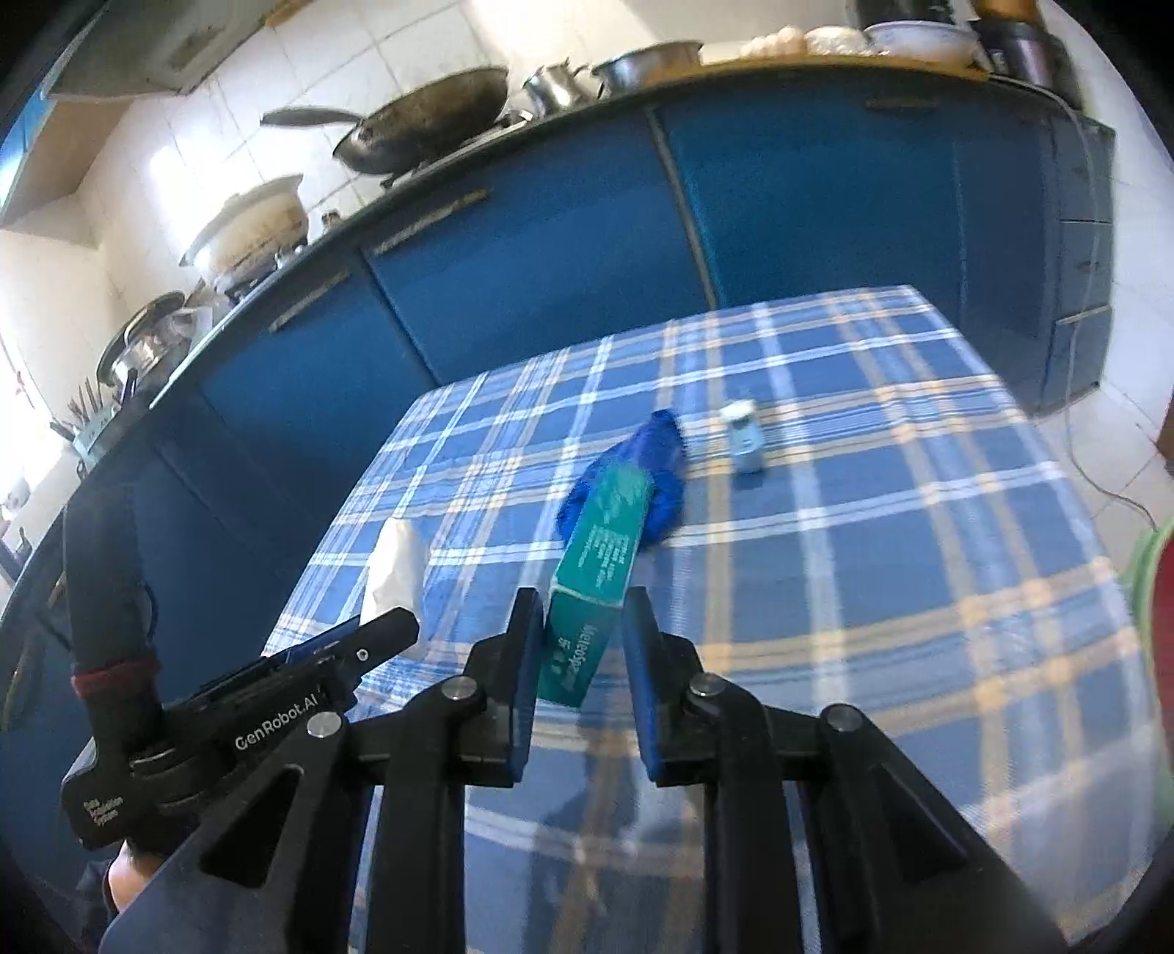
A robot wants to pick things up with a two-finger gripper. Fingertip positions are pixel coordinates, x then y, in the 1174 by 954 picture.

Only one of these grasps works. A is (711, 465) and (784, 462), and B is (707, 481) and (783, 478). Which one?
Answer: A

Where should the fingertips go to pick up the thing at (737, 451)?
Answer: [[712, 448], [779, 435]]

